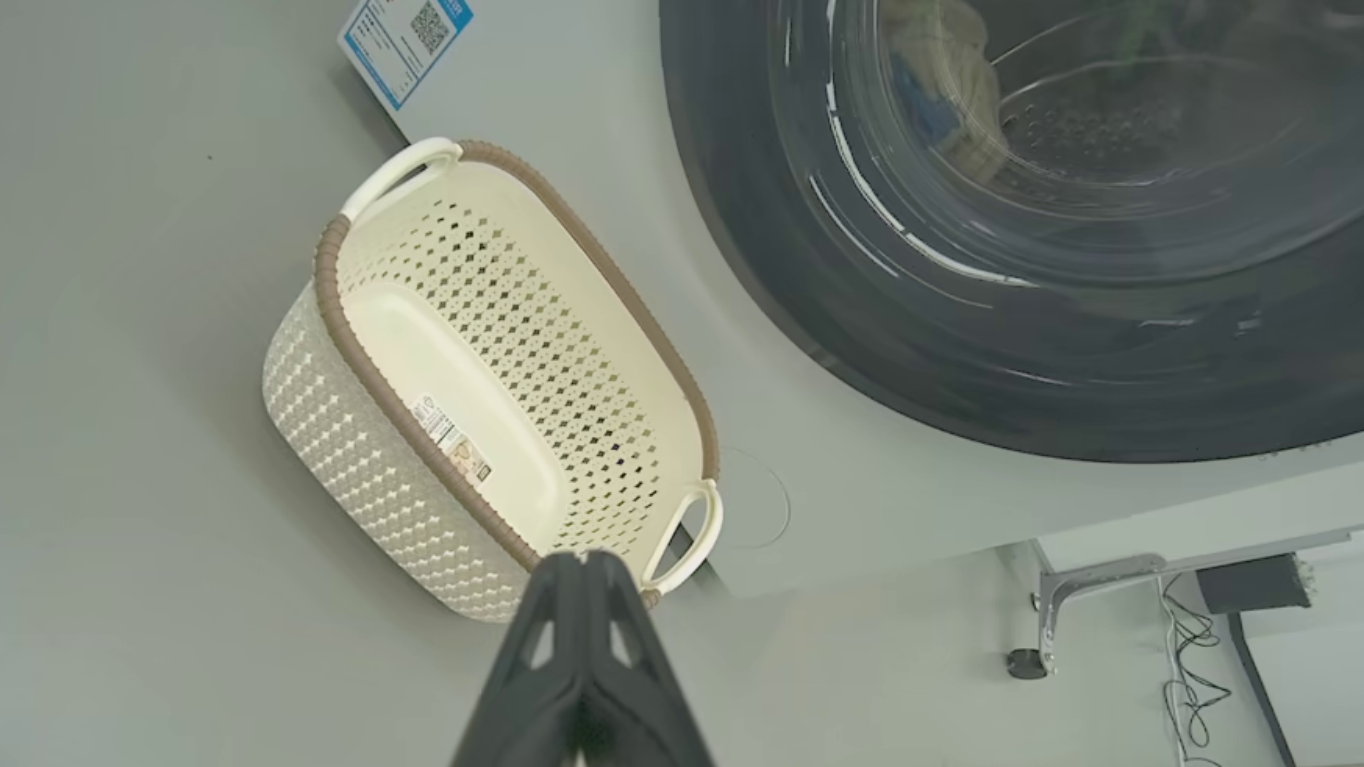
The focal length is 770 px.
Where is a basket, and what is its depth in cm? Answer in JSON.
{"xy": [488, 406], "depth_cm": 59.0}
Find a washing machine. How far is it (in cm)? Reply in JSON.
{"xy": [1077, 200], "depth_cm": 41.6}
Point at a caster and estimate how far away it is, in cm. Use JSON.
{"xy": [1022, 661], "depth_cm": 117.0}
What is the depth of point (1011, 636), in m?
1.224
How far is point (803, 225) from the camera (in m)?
0.441
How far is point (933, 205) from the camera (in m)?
0.432
